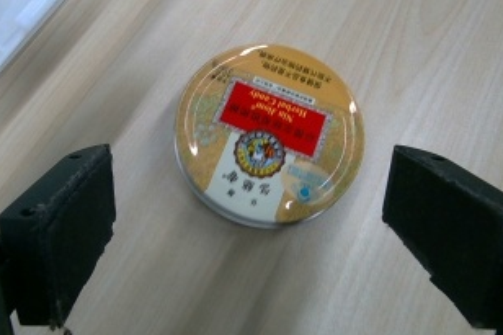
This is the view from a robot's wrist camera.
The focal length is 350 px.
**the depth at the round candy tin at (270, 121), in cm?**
13.0 cm

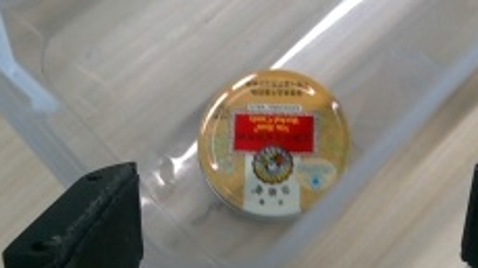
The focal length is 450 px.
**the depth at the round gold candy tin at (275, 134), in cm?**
20.4 cm

